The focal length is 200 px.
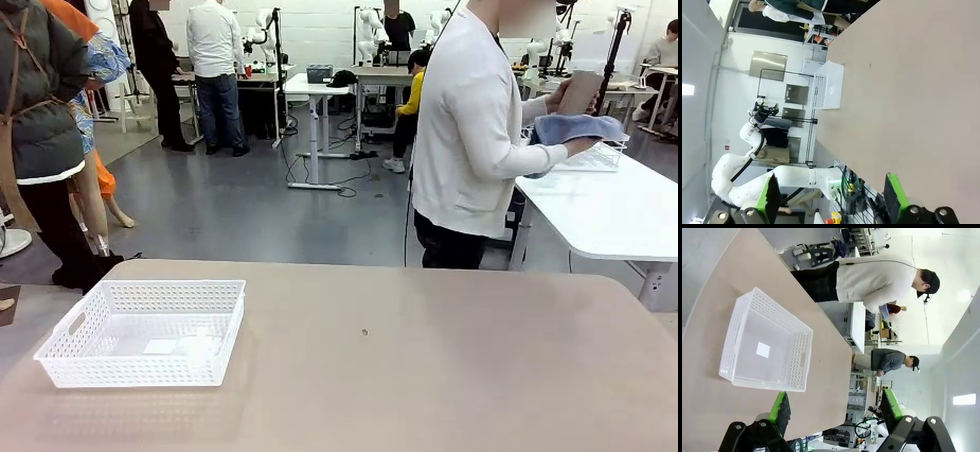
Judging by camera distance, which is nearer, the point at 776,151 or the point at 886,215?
the point at 886,215

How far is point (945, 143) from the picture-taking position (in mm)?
306

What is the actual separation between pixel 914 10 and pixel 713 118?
4185 millimetres

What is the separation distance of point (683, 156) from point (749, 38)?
2709mm

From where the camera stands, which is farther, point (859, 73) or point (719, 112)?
point (719, 112)

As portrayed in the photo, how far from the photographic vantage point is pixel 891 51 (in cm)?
50.6

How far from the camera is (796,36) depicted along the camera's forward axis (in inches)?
159.55

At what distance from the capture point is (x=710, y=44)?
10.002 ft

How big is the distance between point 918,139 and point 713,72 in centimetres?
407.6

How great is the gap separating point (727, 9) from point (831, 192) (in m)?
3.974

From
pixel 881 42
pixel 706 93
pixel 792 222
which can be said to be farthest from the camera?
pixel 792 222

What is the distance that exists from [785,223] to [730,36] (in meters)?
4.612

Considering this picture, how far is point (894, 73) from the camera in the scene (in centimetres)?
48.3

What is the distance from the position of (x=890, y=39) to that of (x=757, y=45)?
3939 mm

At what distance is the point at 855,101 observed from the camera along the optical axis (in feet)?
2.293

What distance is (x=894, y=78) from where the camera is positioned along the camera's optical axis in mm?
483

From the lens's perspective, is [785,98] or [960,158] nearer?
[960,158]

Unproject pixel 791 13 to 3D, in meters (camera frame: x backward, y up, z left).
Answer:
(-1.854, 1.038, 0.415)

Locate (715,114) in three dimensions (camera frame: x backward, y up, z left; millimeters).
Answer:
(-3616, -36, 2410)

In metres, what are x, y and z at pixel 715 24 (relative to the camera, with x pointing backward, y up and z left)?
(-2.989, 1.669, 2.172)

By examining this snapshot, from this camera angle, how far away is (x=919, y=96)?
389mm

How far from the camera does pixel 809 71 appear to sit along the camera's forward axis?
408.2 centimetres

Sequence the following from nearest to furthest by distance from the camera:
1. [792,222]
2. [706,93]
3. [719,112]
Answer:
[706,93], [719,112], [792,222]
